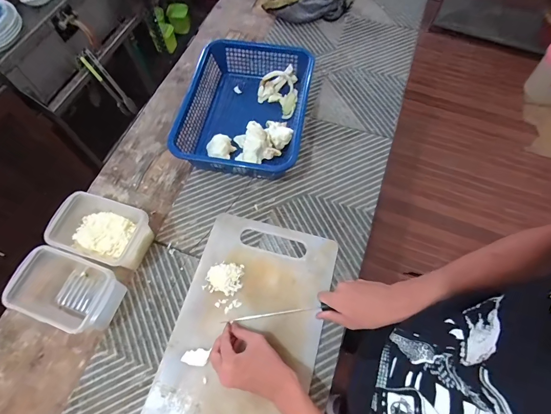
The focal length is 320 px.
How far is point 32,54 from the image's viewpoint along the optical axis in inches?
41.05

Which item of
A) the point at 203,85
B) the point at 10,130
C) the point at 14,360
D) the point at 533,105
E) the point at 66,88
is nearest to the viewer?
the point at 14,360

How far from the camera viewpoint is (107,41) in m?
1.384

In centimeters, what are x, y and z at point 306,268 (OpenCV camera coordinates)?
(5.8, 11.6, 60.2)

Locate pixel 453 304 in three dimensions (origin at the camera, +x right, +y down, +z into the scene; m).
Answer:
(0.235, 0.129, 0.423)

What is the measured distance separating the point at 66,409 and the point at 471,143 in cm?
218.8

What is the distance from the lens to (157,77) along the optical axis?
1595 millimetres

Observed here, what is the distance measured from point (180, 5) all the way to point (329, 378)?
1.650m

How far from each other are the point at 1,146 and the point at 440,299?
1307 millimetres

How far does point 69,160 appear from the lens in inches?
48.75

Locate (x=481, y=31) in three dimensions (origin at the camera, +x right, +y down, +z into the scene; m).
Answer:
(1.329, -1.134, 2.068)

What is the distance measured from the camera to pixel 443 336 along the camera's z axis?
1.319ft

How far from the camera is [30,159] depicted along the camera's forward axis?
112.4cm

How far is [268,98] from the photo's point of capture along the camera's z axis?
768 millimetres

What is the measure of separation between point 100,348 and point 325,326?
394 millimetres

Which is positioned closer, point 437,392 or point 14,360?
point 437,392

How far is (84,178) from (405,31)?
4.129 ft

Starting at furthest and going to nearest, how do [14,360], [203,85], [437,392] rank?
[203,85] > [14,360] > [437,392]

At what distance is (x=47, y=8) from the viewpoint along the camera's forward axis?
3.447 ft

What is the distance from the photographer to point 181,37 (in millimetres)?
1618

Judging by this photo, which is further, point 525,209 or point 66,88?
point 525,209

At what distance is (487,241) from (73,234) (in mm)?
1761
